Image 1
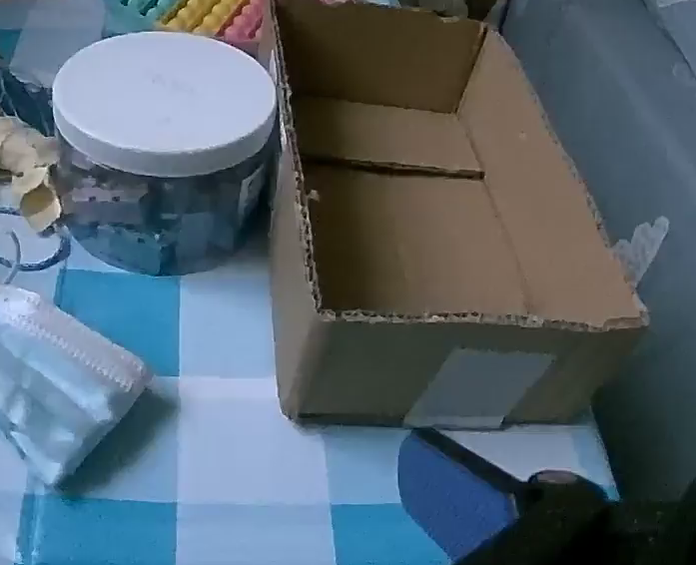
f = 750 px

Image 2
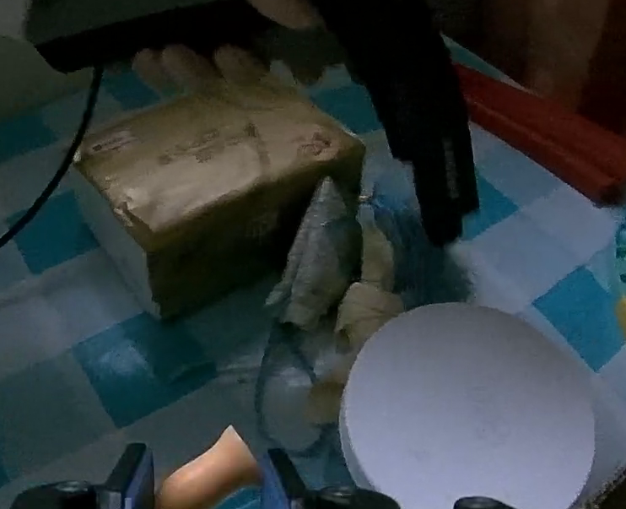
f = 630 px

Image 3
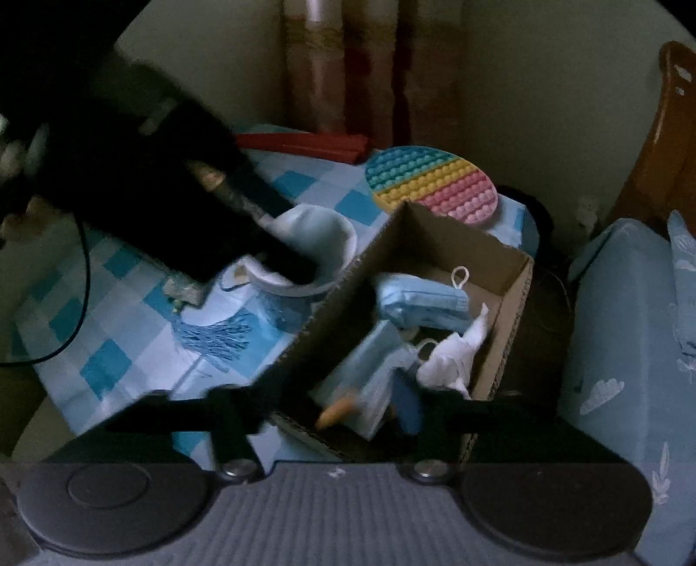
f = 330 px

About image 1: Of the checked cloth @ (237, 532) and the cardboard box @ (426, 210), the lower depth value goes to the checked cloth.
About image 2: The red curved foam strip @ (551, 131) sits 421 mm from the camera.
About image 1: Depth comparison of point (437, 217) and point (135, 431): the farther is point (437, 217).
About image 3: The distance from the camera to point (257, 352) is 277 mm.
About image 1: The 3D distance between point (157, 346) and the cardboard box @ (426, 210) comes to 162 mm.
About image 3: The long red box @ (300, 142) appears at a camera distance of 474 mm.
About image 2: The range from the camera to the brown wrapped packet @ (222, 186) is 288 mm.
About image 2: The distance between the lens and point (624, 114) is 588 mm.
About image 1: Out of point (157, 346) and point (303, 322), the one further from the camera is point (157, 346).
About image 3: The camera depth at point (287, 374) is 221 mm.
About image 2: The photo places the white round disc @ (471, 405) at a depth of 212 mm.
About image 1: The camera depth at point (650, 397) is 724 mm.
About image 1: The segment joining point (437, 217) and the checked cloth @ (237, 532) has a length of 200 mm.
